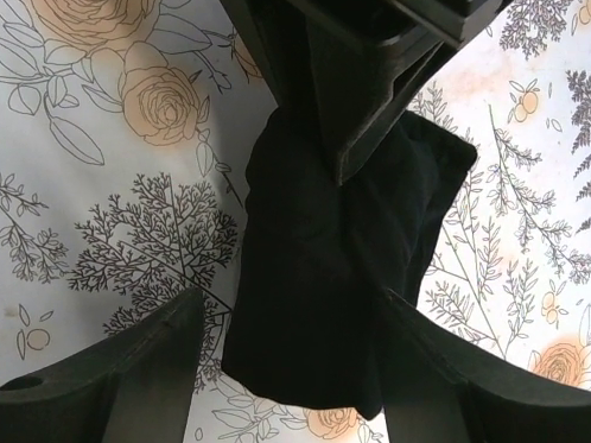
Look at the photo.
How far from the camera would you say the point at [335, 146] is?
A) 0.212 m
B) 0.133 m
B
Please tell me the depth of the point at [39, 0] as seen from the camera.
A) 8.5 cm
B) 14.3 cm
B
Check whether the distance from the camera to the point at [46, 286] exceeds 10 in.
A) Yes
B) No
B
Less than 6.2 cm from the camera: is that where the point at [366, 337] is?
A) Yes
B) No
B
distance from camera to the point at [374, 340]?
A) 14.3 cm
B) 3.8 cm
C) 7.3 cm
A
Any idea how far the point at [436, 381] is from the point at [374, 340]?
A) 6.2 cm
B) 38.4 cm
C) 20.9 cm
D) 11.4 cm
A
